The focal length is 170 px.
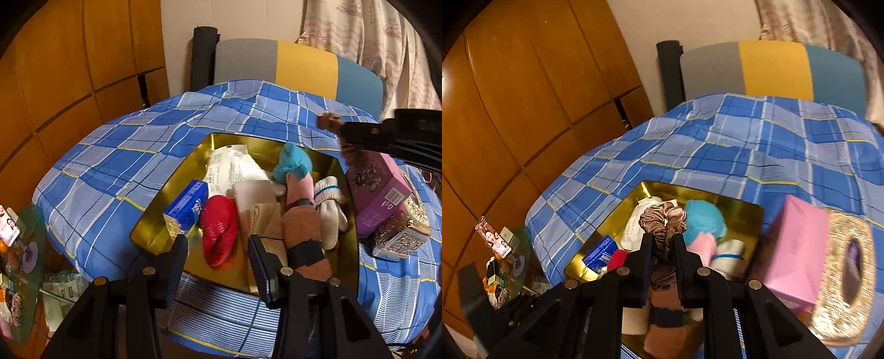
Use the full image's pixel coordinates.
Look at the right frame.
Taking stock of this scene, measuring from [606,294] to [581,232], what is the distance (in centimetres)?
40.3

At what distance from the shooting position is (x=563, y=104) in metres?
0.776

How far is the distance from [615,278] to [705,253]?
0.185 m

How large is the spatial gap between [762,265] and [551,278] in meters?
0.461

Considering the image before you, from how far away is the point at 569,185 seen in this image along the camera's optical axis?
0.641 meters

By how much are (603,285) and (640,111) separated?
1.445 m

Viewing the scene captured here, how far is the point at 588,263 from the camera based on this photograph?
10.42 inches

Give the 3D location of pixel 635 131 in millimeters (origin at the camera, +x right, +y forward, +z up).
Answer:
(-128, 791, 305)

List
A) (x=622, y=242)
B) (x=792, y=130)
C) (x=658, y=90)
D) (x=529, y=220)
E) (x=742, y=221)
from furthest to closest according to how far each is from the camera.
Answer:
(x=658, y=90) → (x=529, y=220) → (x=792, y=130) → (x=622, y=242) → (x=742, y=221)

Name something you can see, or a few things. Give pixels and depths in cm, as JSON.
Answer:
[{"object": "worktop", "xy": [759, 143], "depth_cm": 44.9}, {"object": "brown satin scrunchie", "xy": [662, 218], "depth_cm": 13.5}]

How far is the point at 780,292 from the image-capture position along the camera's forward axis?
0.291 ft

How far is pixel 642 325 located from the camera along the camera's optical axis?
0.185 m

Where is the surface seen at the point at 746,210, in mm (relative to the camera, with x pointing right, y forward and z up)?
(144, 262, -29)

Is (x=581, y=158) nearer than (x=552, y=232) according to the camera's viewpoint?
No

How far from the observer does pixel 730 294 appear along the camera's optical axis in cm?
6.1

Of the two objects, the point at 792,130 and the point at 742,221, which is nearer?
the point at 742,221

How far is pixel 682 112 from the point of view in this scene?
2.419ft

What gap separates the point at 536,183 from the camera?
746mm
